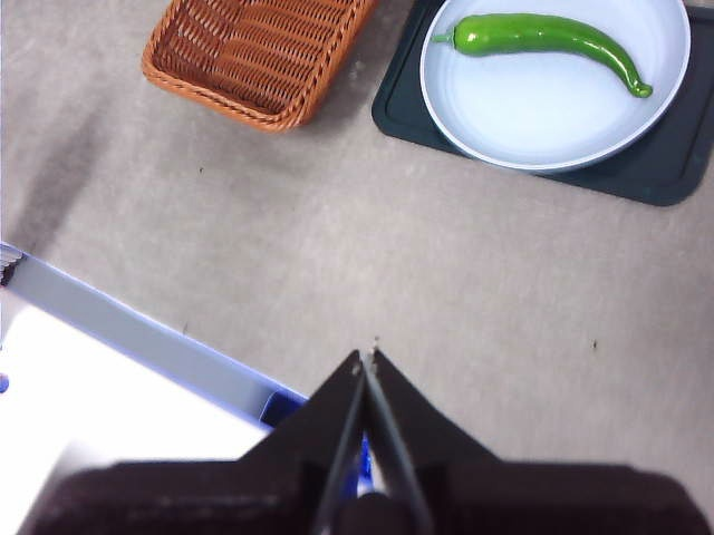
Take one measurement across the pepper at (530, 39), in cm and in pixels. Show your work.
Physical size ≈ 14.0 cm
Edges: (459, 22), (635, 65)
Apparent size = √((635 - 459)² + (65 - 22)²) = 181 px
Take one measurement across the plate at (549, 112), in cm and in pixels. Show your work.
Physical size ≈ 19.0 cm
Edges: (422, 86), (678, 86)
Apparent size = 678 - 422 = 256 px
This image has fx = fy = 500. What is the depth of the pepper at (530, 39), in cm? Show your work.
Distance from the camera = focal length · physical size / apparent size = 500 · 14.0 / 181 = 38.7 cm
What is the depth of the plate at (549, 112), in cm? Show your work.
Distance from the camera = focal length · physical size / apparent size = 500 · 19.0 / 256 = 37.1 cm
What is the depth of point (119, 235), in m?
0.518
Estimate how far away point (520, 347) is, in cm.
37.9
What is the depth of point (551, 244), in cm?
39.1
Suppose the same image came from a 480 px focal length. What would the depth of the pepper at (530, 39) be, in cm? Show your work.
Distance from the camera = focal length · physical size / apparent size = 480 · 14.0 / 181 = 37.1 cm
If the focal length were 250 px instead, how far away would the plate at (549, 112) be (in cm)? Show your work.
Distance from the camera = focal length · physical size / apparent size = 250 · 19.0 / 256 = 18.6 cm
